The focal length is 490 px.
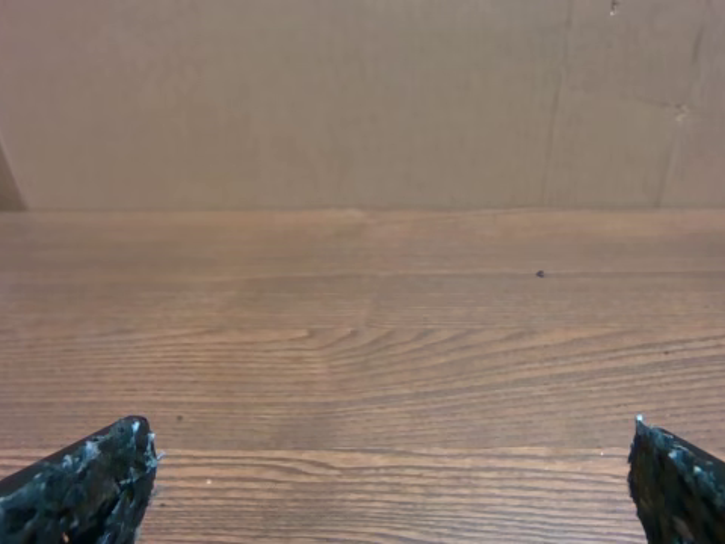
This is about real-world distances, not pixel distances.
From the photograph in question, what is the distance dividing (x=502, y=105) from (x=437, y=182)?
118 mm

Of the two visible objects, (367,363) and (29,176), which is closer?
(367,363)

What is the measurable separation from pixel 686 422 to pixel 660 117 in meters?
0.394

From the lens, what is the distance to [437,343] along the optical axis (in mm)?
386

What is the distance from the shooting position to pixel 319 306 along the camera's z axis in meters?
0.443

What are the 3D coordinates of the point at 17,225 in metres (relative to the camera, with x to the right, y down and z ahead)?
(-0.427, -0.057, 0.639)

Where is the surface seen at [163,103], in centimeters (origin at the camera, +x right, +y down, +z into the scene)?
(-23.2, -19.8, 59.4)

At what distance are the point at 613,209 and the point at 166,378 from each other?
531mm

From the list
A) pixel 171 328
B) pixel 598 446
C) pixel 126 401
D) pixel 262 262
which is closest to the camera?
pixel 598 446

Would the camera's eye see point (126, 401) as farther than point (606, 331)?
No

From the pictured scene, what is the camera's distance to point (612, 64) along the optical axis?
523mm

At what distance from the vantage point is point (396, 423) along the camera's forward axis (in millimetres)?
318

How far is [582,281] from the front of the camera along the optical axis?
45.0 centimetres

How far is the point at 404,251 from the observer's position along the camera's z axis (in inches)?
20.64

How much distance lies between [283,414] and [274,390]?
0.026 meters

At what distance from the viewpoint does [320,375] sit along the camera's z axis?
14.31 inches

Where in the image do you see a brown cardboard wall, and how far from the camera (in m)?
(370,91), 0.564 m

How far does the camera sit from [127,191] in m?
0.655
